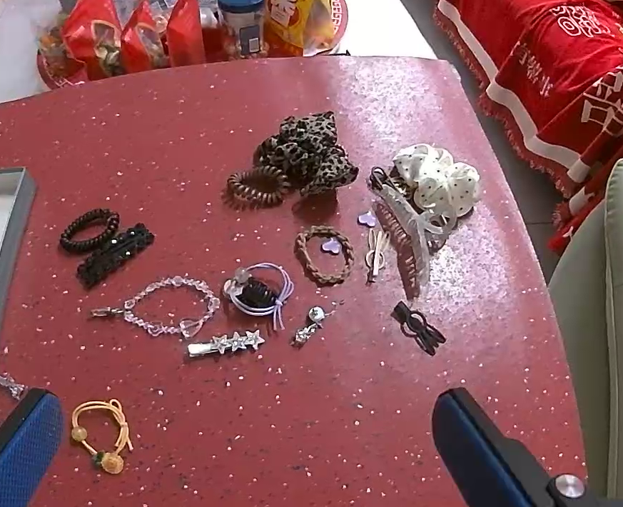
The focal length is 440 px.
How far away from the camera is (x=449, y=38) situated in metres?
1.445

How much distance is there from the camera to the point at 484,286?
405 mm

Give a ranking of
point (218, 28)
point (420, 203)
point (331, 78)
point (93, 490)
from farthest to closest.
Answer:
point (218, 28), point (331, 78), point (420, 203), point (93, 490)

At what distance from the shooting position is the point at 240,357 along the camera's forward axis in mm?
356

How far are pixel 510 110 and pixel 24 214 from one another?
4.021ft

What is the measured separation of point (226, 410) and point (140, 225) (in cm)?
19.8

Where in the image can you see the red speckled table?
(257, 494)

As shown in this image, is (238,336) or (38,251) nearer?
(238,336)

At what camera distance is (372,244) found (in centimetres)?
41.6

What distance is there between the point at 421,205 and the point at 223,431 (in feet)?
0.930

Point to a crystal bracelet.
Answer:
[170, 308]

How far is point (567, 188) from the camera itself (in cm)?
90.2

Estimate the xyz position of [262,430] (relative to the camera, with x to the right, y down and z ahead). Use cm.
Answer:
(-3.6, 14.1, 32.8)

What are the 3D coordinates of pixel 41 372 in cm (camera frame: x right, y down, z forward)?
(-24.0, 10.8, 33.0)

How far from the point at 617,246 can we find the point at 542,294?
0.331m

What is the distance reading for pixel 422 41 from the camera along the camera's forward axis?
4.889 feet

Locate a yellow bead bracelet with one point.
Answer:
(102,435)

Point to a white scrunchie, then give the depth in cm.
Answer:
(435, 183), 41.9 cm

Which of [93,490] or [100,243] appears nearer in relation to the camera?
[93,490]

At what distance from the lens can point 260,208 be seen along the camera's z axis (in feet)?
1.401

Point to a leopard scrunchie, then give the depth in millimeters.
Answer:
(308, 156), 424 millimeters

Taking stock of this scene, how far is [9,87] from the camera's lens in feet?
4.244

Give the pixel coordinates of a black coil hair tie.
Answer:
(89, 229)
